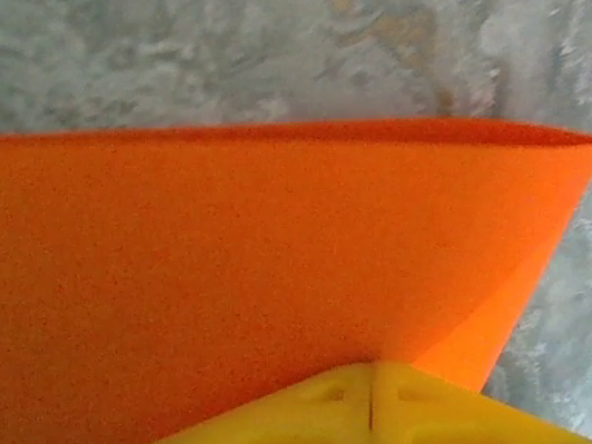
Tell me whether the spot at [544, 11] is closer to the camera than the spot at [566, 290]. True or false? true
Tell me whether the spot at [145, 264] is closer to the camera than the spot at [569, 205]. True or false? true
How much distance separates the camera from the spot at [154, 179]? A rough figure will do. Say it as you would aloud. six centimetres
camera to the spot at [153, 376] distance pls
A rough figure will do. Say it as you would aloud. seven centimetres
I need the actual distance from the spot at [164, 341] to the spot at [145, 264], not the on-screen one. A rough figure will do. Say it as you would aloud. one centimetre
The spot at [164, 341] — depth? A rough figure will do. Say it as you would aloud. seven centimetres
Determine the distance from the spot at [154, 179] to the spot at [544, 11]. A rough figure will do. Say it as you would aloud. six centimetres
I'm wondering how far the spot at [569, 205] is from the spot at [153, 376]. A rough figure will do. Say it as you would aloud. seven centimetres
